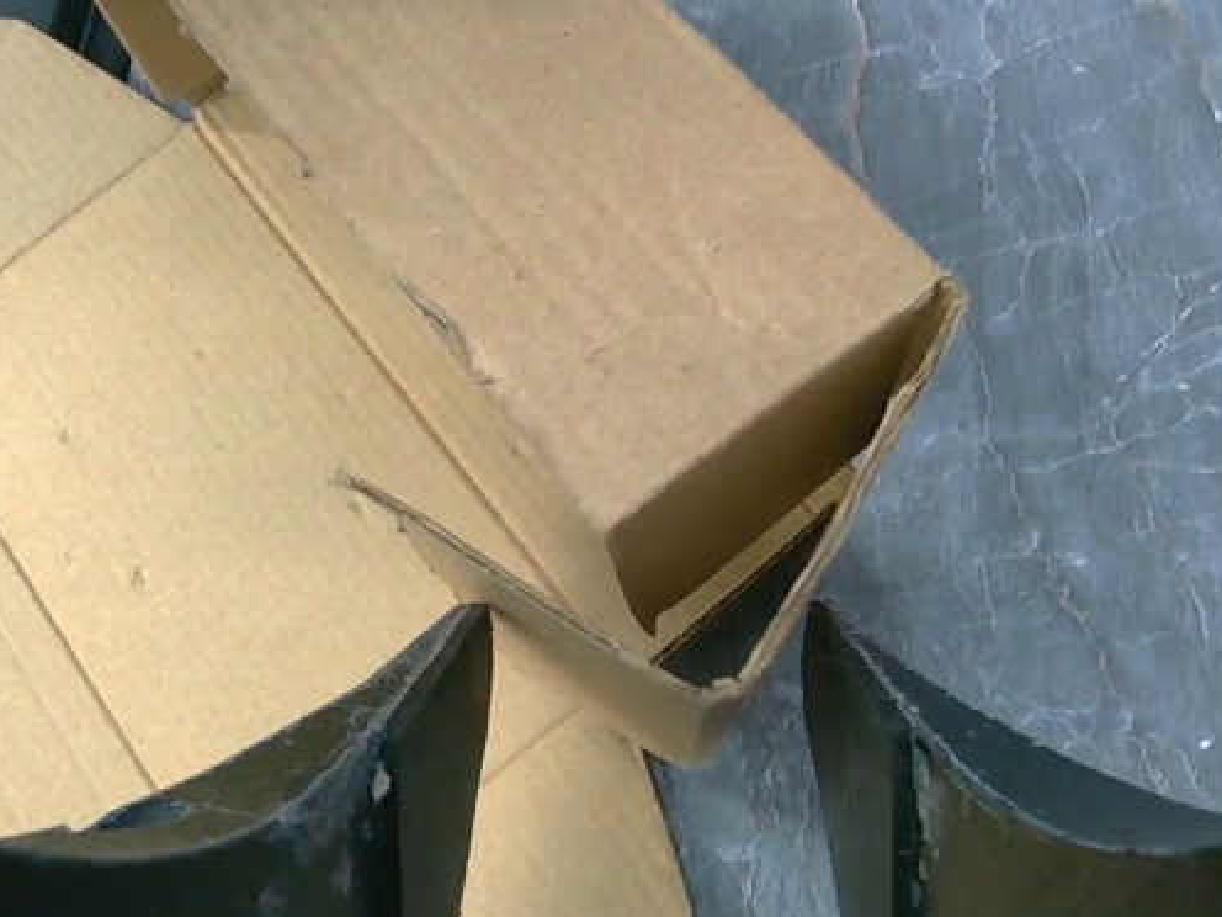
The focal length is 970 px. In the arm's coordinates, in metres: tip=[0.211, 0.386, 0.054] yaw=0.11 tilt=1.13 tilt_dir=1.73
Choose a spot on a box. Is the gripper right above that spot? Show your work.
Box: pixel (599, 338)
Spot straight below the gripper: (644, 632)
Gap right in the picture ≈ 0.001 m
Gap up in the picture ≈ 0.026 m
Picture right, in the arm's axes = (cos(yaw), sin(yaw)) = (cos(0.11), sin(0.11)) = (0.994, 0.110)
Picture up, in the arm's axes = (-sin(yaw), cos(yaw)) = (-0.110, 0.994)
Move = gap right × picture right + gap up × picture up = 0.001 × (0.994, 0.110) + 0.026 × (-0.110, 0.994) = (-0.002, 0.026) m
New position = tip + move = (0.211, 0.386) + (-0.002, 0.026) = (0.209, 0.412) m
Distance to move = √((-0.002)² + 0.026²) = 0.026 m
Lined up (within 0.02 m)? 0.026 ≥ 0.02, so no
